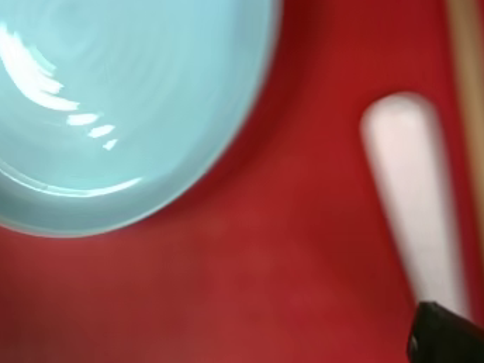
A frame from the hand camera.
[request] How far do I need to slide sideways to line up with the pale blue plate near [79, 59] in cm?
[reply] left: 5.1
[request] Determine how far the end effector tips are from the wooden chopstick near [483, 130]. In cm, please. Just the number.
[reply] 13.4
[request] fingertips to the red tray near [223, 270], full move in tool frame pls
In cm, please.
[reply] right: 1.4; down: 5.5; forward: 8.5
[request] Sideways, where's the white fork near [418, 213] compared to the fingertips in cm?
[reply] right: 8.5
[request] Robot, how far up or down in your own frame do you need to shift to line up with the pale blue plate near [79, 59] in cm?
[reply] up: 2.4
